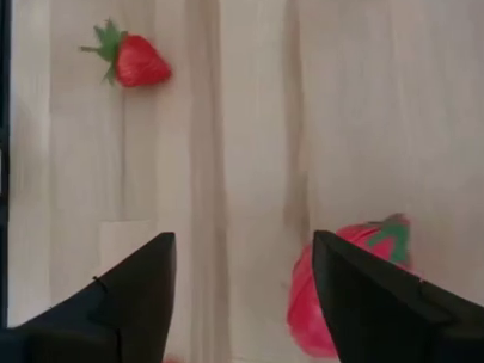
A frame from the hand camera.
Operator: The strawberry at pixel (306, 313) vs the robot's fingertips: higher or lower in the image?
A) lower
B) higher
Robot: A
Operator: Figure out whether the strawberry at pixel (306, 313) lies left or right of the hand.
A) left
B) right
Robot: B
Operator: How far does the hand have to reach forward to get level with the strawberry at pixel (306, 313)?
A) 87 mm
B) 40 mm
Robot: B
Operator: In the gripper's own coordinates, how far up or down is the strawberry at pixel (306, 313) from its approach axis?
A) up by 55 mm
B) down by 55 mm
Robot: B
